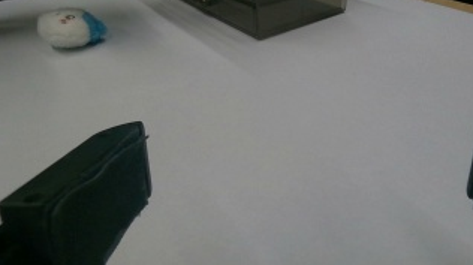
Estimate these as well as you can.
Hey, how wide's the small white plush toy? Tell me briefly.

Around 4.0 cm, I'd say.

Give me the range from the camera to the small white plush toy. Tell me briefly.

Close to 31.8 cm.

